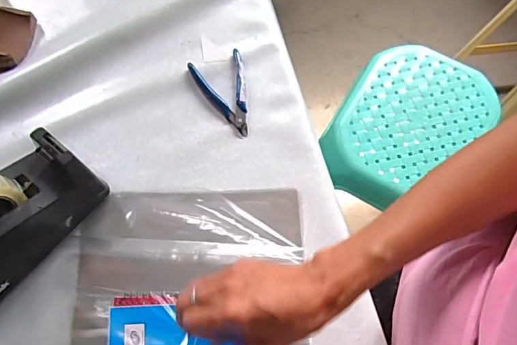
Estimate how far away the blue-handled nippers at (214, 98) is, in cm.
54.8
